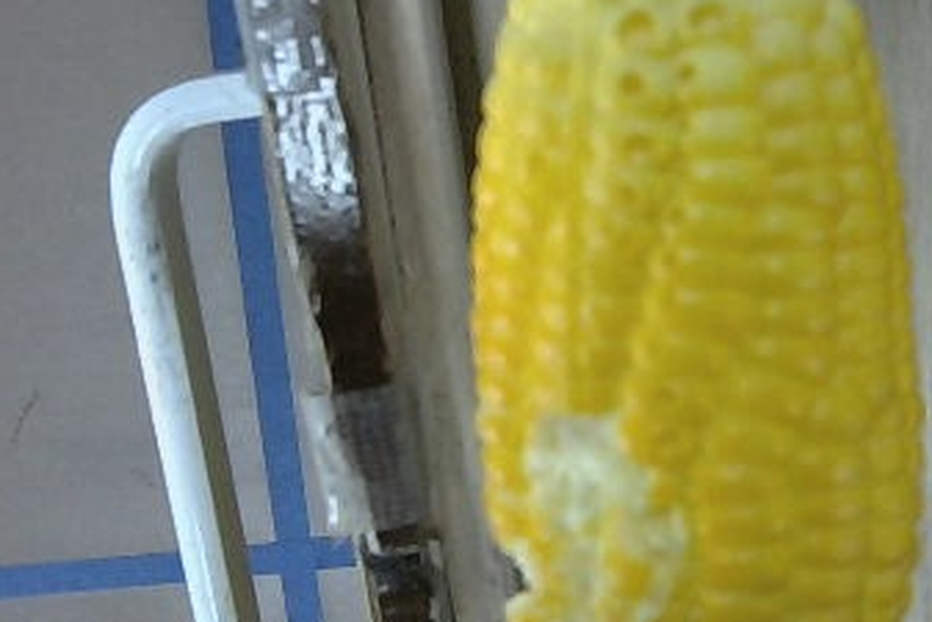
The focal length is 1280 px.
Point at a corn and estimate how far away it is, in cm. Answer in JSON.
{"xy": [692, 366], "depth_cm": 10.9}
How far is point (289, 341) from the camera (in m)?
0.366
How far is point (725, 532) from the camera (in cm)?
11.0
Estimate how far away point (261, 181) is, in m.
0.356
